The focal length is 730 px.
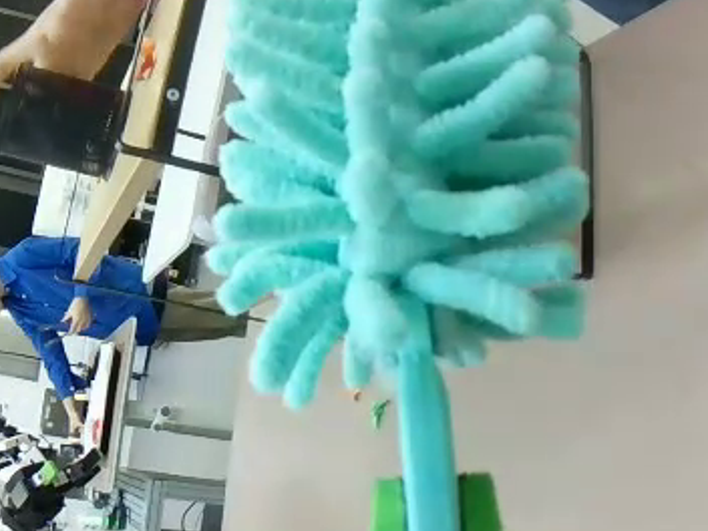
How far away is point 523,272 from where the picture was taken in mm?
117

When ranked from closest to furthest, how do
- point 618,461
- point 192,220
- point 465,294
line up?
point 465,294, point 618,461, point 192,220

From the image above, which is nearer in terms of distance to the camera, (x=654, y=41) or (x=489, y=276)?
(x=489, y=276)

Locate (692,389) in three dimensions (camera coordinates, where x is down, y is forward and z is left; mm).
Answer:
(76, 430, -217)

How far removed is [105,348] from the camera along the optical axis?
241.5 centimetres

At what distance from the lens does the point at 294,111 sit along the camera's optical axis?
0.126 metres

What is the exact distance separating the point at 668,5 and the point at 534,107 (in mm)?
487

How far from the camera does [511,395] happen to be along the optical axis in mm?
591

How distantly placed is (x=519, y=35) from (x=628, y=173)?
17.75 inches

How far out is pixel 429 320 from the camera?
4.85 inches

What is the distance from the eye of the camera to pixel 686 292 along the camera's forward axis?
1.489 ft

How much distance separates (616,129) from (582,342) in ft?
0.560

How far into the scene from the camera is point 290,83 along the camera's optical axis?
12.7 cm

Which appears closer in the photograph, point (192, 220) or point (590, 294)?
point (590, 294)

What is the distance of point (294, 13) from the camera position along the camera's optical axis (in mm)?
131

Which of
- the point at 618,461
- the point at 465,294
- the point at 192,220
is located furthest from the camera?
the point at 192,220

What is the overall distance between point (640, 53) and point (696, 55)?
6.2cm

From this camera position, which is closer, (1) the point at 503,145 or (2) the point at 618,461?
(1) the point at 503,145

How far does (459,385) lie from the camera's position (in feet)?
2.159

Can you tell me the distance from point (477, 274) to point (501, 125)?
0.082ft

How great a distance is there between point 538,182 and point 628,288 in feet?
1.375

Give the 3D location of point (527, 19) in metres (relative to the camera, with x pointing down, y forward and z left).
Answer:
(-0.042, 0.117, -0.029)

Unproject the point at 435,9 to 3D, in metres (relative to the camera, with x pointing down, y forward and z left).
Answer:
(-0.045, 0.123, -0.014)
